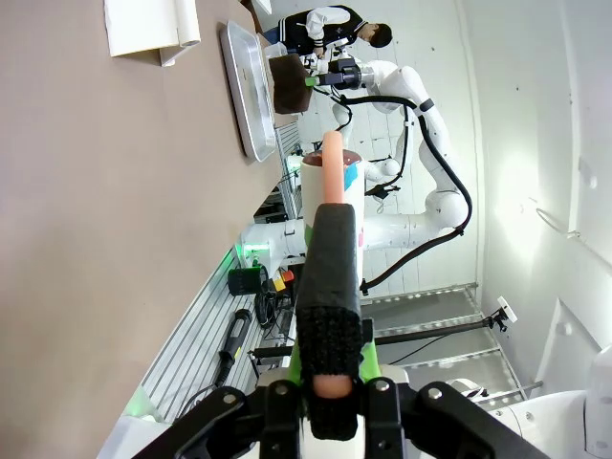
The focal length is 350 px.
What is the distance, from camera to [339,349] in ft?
0.321

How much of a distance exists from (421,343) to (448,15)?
3588 mm

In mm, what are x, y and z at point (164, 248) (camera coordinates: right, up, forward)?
(-177, -17, 411)

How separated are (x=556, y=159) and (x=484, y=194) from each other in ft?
5.186

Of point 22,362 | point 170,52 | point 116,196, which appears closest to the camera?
point 22,362

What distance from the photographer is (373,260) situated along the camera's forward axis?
13.328 ft

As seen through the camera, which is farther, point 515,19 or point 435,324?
point 435,324

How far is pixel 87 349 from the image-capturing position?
248 mm

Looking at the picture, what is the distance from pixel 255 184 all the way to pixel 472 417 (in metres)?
0.813

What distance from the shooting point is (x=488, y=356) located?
3.034 metres

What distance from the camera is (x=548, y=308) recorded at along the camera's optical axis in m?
2.337

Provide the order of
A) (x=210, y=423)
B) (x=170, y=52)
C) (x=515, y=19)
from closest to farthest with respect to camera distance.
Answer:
1. (x=210, y=423)
2. (x=170, y=52)
3. (x=515, y=19)

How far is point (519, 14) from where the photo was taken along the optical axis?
1.944m

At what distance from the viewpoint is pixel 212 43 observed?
2.098ft

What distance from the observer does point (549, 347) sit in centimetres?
232.4

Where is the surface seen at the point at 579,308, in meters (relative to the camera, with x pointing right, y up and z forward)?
(1.947, -0.526, 1.892)

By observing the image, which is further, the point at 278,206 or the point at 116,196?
the point at 278,206

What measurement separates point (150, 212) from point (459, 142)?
3766 millimetres

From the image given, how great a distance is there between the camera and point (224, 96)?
2.257 ft

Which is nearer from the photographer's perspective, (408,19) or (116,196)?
(116,196)

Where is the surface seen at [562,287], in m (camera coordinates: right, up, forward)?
(1.950, -0.400, 2.110)

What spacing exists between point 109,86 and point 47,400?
0.313 m

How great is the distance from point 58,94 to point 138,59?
165 mm
